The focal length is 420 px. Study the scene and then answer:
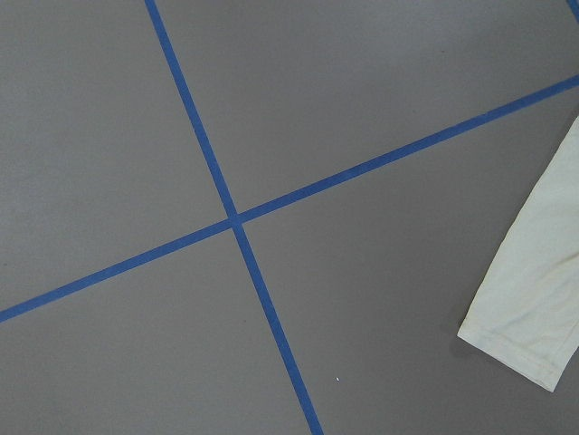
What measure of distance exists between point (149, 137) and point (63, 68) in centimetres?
12.0

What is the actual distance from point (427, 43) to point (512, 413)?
1.174ft

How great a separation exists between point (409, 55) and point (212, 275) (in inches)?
11.48

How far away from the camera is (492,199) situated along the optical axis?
0.40m

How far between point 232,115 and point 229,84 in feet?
0.11

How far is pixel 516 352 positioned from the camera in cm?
37.7

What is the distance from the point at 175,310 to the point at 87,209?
0.433ft

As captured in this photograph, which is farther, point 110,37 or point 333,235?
point 110,37

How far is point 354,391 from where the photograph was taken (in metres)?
0.38

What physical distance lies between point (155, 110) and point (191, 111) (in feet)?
0.12

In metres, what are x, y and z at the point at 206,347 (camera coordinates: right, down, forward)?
(-0.077, 0.118, 0.390)

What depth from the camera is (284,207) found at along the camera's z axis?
1.331ft

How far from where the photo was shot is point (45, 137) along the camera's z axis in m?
0.42

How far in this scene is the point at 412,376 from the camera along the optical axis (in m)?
0.38

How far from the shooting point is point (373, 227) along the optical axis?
40.0 centimetres

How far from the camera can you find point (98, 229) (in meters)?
0.41

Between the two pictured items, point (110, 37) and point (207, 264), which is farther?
point (110, 37)

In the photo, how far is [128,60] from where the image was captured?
1.416ft

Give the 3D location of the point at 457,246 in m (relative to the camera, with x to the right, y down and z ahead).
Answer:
(0.157, 0.024, 0.394)

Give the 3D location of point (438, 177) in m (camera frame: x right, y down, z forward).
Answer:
(0.142, -0.041, 0.404)

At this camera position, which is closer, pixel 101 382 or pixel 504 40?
pixel 101 382
